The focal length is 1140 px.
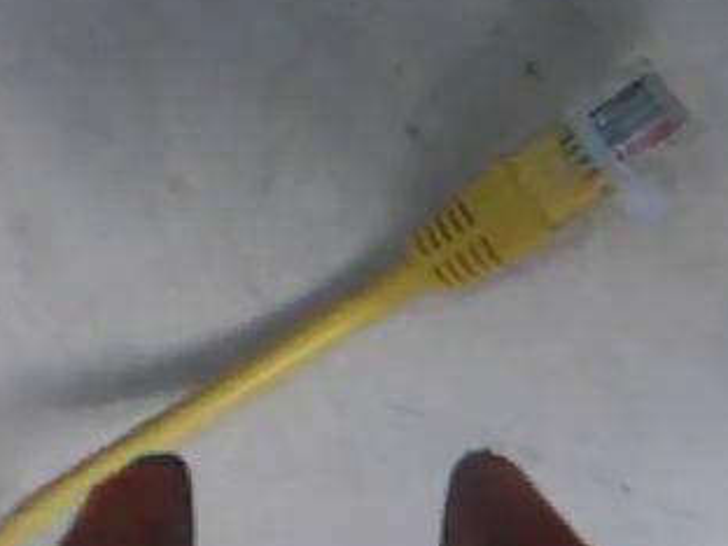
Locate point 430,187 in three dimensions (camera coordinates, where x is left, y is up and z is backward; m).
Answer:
(-0.009, 0.012, -0.162)

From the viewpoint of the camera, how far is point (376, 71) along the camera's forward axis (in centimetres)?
16.1

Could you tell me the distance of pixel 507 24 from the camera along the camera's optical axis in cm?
15.7

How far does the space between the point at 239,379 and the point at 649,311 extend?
0.192ft

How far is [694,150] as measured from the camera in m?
0.154

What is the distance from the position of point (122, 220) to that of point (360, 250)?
0.122 ft

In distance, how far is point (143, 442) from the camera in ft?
0.558

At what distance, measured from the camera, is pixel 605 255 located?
0.158 metres

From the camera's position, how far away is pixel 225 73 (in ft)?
0.545

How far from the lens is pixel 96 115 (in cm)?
17.1

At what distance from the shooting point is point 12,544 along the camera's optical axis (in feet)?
0.574

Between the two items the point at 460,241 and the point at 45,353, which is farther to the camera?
the point at 45,353

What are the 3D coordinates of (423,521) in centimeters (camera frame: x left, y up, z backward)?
(-0.8, -3.6, -16.8)

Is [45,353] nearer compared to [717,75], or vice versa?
[717,75]

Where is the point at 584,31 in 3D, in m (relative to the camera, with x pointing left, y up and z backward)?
(-0.030, 0.032, -0.155)

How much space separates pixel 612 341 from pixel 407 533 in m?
0.041

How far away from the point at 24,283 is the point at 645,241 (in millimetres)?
93

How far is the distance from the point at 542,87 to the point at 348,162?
0.029 m

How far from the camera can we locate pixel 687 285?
15.6 centimetres
